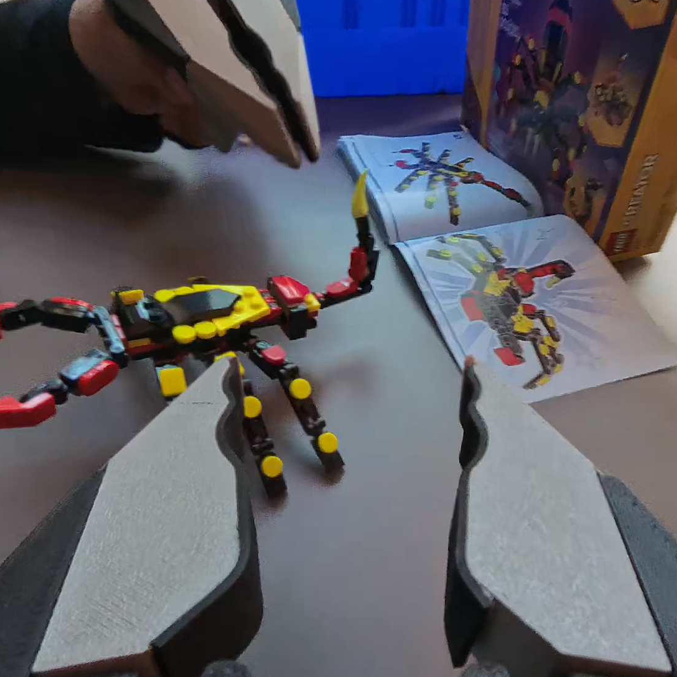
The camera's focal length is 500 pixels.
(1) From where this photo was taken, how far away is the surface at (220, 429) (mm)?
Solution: About 101mm.
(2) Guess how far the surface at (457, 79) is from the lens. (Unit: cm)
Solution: Depth: 46.4cm.
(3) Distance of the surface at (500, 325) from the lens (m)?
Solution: Approximately 0.252m.
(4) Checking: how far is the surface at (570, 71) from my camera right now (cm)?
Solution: It's about 27.5cm away.
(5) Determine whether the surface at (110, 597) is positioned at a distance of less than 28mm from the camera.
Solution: no
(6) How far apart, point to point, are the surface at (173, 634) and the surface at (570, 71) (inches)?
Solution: Roughly 12.2in.
